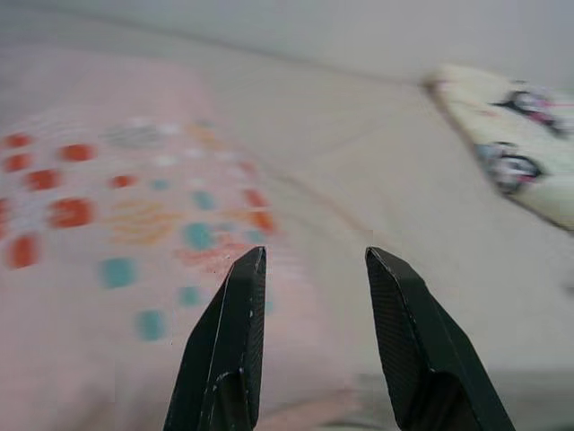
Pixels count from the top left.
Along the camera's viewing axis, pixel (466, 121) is ninety-four centimetres out.
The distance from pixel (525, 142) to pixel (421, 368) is one hundred four centimetres.
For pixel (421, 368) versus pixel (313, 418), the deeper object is pixel (313, 418).
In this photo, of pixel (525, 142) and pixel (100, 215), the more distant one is pixel (525, 142).
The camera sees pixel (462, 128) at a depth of ninety-three centimetres.
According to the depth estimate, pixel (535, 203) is eighty centimetres from the camera.
